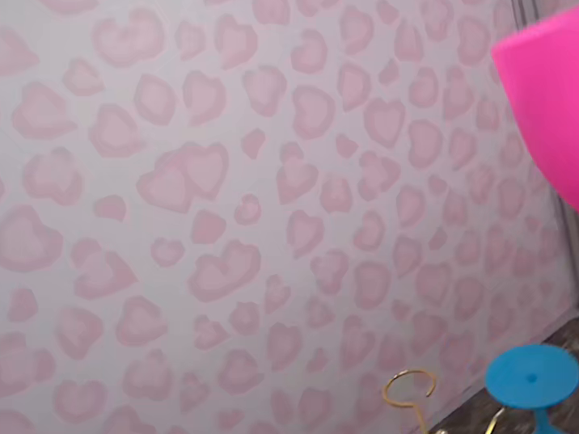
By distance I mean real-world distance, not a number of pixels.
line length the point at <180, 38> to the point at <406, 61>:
33.3cm
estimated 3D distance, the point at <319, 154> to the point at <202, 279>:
22.8cm
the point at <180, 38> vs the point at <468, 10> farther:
the point at <468, 10>
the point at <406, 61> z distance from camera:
80.6cm
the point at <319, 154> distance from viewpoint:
77.9cm
